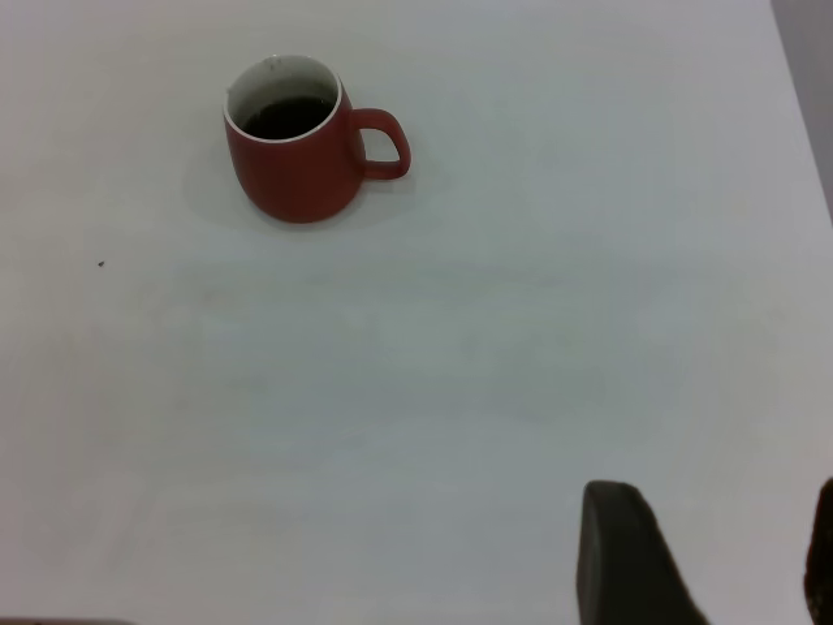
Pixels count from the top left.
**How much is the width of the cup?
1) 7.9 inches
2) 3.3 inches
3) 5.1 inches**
2) 3.3 inches

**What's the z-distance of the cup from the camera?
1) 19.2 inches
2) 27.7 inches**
1) 19.2 inches

